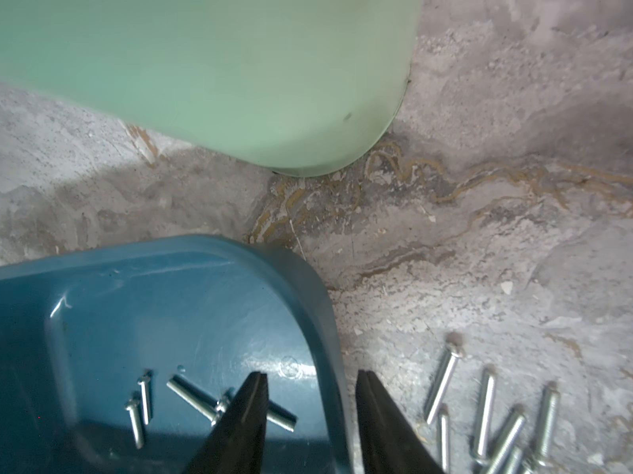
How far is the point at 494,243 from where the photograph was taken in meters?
0.129

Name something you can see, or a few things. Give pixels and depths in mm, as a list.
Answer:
- storage box (134, 311): 182 mm

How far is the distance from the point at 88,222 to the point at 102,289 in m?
0.047

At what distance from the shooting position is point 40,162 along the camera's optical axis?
19.8cm

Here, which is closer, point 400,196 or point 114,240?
point 400,196

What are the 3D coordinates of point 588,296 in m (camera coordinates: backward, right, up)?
(-0.122, 0.125, -0.026)

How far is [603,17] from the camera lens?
0.111 metres

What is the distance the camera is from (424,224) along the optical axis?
13.6 cm

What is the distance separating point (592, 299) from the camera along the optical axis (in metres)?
0.122

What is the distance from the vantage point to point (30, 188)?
8.00 inches

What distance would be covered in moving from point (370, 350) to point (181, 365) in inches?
4.94

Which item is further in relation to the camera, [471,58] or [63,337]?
[63,337]

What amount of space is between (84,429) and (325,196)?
0.247m

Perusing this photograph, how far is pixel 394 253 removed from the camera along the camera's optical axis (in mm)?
141

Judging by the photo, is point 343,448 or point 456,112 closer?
point 343,448

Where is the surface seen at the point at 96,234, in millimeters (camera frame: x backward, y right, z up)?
(-191, -159, 2)

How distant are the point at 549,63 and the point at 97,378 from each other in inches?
12.75

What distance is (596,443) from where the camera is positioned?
0.419ft
